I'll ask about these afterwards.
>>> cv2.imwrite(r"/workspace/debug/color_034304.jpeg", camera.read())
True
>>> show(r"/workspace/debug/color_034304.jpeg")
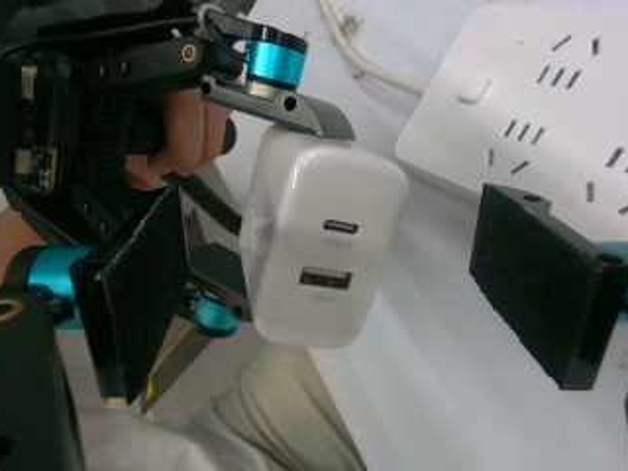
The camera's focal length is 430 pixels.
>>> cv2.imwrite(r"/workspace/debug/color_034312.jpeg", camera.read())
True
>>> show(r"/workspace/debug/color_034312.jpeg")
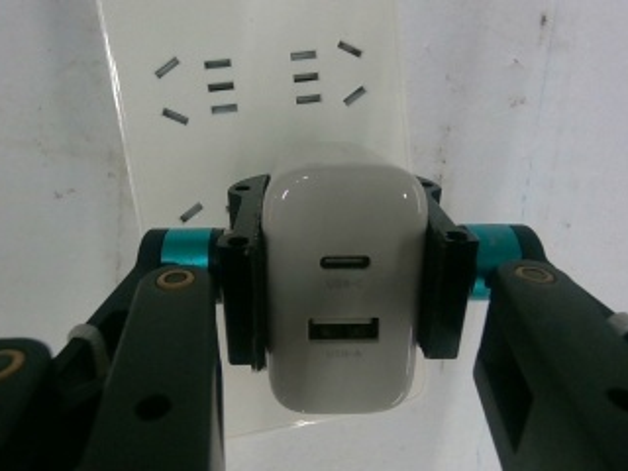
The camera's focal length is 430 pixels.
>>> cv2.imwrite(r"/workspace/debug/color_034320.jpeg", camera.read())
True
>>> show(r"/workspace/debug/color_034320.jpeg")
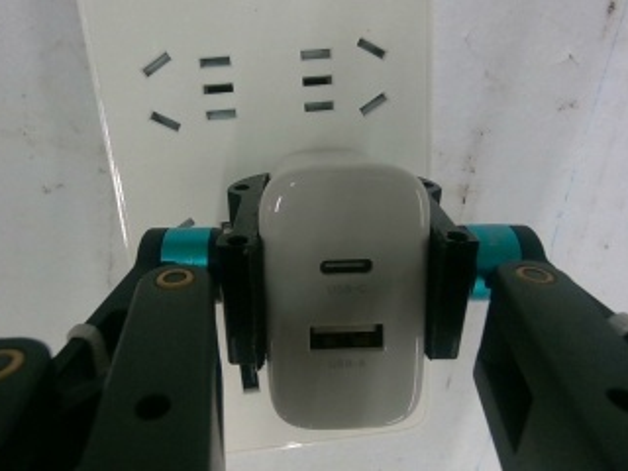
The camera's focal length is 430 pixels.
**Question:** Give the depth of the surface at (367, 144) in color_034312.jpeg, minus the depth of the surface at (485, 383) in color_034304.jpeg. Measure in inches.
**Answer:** -2.2 in

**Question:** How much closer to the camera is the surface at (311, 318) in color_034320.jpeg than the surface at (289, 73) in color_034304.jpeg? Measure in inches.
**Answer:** 1.1 in

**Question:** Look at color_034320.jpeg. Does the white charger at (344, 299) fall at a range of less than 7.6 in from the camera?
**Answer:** yes

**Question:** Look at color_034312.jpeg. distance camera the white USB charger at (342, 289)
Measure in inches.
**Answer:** 3.6 in

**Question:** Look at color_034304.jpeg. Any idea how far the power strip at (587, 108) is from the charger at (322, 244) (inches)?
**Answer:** 5.2 in

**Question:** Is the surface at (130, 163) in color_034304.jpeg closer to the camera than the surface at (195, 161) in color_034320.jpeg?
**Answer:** no

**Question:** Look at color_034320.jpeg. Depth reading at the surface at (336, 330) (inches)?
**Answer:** 3.4 in

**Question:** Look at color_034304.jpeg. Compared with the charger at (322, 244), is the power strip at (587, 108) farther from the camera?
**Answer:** yes

